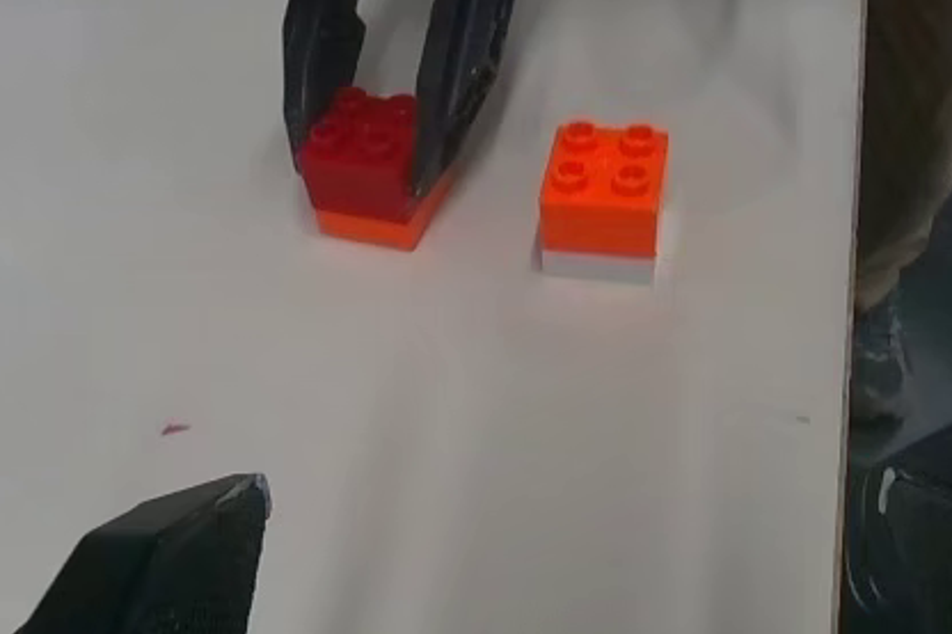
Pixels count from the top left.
the red brick aperture needed: 0.030 m
range to the red brick: 0.243 m
